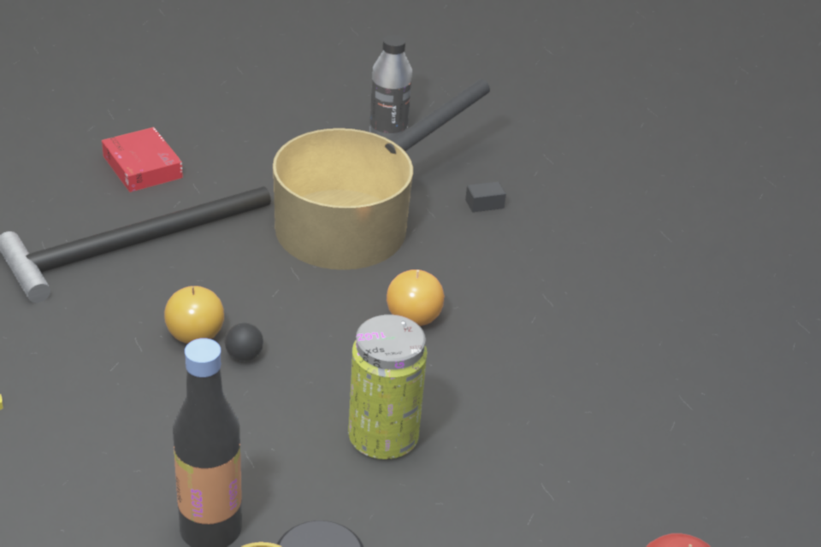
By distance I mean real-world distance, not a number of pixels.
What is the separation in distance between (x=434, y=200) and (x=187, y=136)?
35.7 cm

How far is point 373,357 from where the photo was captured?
4.136 feet

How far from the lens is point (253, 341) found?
4.668 ft

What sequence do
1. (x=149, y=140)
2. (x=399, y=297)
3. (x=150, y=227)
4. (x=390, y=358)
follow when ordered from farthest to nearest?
(x=149, y=140) → (x=150, y=227) → (x=399, y=297) → (x=390, y=358)

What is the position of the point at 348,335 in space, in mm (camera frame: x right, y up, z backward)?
(-71, -71, -1492)

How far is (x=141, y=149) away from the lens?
5.609 feet

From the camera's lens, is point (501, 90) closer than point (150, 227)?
No

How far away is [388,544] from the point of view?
49.63 inches

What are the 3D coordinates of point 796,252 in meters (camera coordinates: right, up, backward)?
(0.495, 0.027, -1.673)

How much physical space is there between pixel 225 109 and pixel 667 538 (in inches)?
37.25

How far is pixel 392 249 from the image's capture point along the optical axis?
5.265ft

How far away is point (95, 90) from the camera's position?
186.4 centimetres

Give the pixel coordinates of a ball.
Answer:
[244,342]

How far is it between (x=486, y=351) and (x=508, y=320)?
0.210ft

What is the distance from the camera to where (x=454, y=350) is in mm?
1484

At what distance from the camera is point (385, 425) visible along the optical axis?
130.8 centimetres

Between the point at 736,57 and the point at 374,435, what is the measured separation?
3.465 ft

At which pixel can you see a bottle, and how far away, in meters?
(391, 90), 1.756 meters

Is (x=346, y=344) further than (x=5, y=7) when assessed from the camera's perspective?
No
